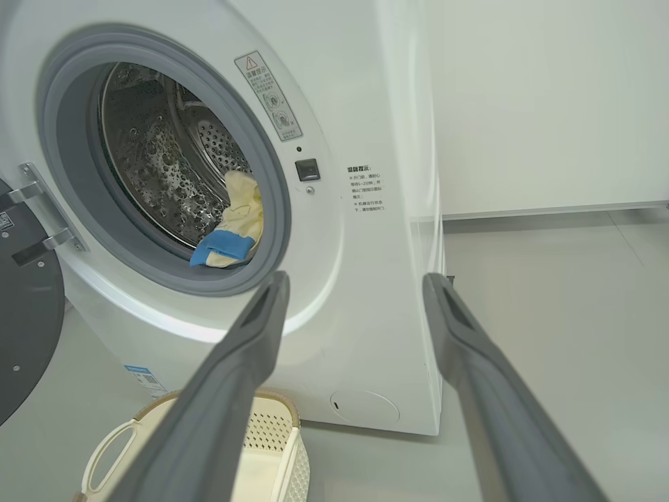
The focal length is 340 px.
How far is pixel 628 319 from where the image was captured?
2.020 ft

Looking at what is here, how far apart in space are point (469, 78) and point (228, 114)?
24.51 inches

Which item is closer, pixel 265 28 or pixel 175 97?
pixel 265 28

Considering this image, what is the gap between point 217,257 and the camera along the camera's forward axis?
1.543 feet

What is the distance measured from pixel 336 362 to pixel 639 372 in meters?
0.500

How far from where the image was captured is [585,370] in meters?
0.559

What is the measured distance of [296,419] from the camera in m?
0.449

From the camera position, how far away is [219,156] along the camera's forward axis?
2.451 ft

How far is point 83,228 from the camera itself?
454 millimetres

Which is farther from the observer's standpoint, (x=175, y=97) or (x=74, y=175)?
(x=175, y=97)

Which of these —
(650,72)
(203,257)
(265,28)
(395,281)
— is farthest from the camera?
(650,72)

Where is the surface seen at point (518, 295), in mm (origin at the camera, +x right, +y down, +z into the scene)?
(392, 95, 731)

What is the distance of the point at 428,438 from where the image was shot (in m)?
0.524

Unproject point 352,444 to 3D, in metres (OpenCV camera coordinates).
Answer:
(0.027, 0.308, 0.547)

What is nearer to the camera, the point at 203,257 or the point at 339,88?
the point at 339,88

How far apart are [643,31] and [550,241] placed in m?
0.464

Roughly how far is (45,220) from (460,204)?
0.825 m

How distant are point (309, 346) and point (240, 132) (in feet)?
0.892

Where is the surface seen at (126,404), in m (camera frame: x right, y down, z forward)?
(-0.424, 0.313, 0.700)

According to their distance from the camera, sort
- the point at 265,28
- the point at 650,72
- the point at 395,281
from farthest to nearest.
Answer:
the point at 650,72
the point at 395,281
the point at 265,28

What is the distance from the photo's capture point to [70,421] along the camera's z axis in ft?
2.284

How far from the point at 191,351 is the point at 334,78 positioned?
443 millimetres

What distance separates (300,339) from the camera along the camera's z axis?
1.446 feet
